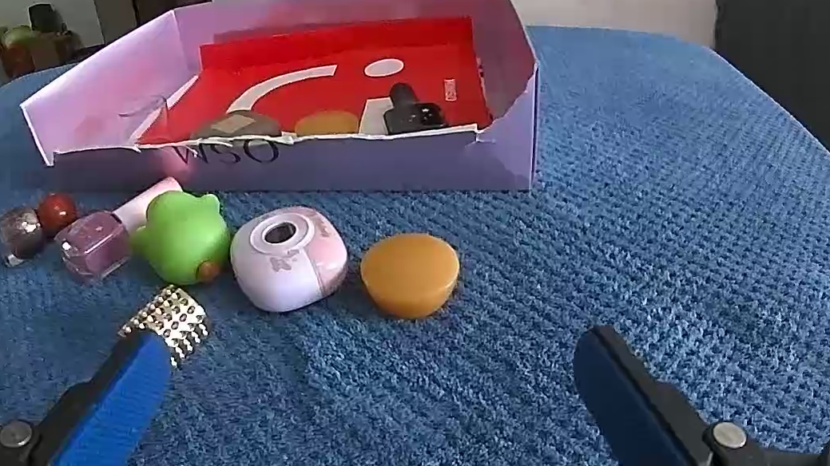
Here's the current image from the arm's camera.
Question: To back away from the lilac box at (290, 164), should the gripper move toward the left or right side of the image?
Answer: right

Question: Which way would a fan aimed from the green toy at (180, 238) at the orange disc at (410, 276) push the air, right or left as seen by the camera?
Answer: right

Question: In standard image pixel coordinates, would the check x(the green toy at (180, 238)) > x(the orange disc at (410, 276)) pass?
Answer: no

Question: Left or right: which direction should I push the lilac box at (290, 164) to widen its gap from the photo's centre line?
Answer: left

